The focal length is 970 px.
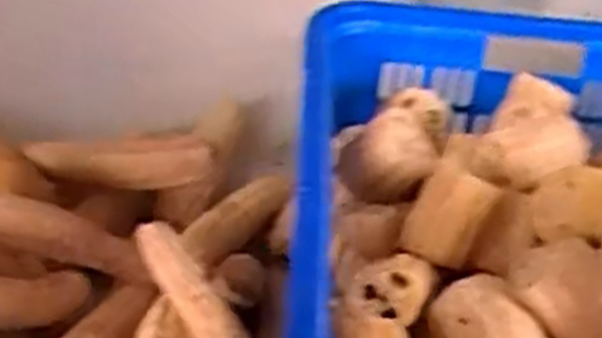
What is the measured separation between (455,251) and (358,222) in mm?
113

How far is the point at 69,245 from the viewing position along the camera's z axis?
1129 millimetres

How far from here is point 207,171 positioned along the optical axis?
1297mm

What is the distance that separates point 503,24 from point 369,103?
0.20 metres

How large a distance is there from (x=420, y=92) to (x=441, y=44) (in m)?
0.11

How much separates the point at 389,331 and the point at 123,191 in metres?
0.63

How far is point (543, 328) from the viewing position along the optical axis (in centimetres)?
83.5

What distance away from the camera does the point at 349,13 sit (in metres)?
1.22

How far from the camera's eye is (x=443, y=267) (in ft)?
3.00

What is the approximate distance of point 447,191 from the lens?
924 mm

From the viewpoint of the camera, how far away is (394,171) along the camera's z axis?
39.46 inches

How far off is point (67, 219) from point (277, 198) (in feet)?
1.14

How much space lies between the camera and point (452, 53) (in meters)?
1.24

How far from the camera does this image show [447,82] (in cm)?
122.7

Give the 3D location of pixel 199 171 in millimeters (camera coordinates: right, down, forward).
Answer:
(-135, 4, 1292)

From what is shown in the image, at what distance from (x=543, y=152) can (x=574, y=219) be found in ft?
0.31

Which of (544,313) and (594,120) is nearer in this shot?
(544,313)

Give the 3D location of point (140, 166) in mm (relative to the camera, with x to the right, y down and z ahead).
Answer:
(-219, -4, 1319)

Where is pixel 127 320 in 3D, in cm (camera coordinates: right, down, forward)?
(-20.1, 17.6, 111.6)
